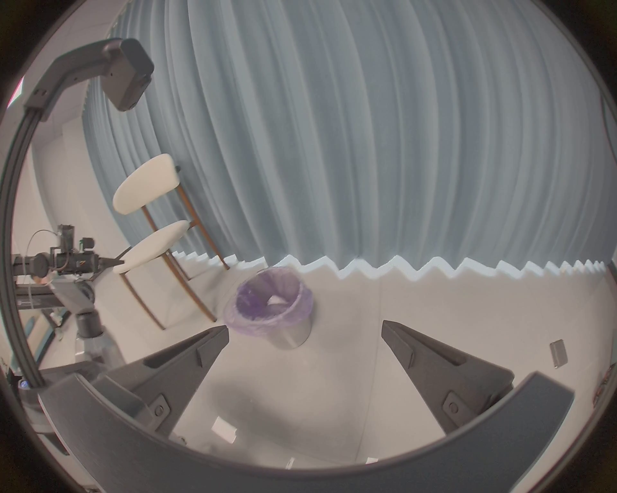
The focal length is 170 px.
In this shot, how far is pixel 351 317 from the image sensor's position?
0.599 metres

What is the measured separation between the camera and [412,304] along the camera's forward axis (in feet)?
1.830

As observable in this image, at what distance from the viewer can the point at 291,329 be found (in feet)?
1.563

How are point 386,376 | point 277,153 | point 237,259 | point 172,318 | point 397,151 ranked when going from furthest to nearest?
point 237,259, point 172,318, point 277,153, point 397,151, point 386,376

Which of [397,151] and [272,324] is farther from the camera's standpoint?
[397,151]

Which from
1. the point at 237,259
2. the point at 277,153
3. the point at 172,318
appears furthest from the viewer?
the point at 237,259

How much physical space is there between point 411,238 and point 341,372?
1.893 feet

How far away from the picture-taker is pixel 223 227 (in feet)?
3.032

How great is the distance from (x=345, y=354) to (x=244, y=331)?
1.090ft

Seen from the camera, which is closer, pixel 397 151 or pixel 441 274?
pixel 397 151

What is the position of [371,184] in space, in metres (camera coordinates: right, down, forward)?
(0.223, -0.220, 0.549)

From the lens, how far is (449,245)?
1.952 ft

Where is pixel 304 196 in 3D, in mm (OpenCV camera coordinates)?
(-14, -224, 728)

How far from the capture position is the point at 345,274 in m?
0.782

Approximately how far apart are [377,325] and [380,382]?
7.91 inches

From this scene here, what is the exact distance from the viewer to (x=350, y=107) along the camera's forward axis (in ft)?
1.428

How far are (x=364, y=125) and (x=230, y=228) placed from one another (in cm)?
81.2

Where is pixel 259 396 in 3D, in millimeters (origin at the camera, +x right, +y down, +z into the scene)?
(-158, 487, 418)

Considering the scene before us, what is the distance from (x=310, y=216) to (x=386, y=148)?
43.6cm

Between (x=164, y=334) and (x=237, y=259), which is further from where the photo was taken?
(x=237, y=259)

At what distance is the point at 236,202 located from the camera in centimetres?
84.7

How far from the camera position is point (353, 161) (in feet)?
1.869

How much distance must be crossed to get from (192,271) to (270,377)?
106.2cm
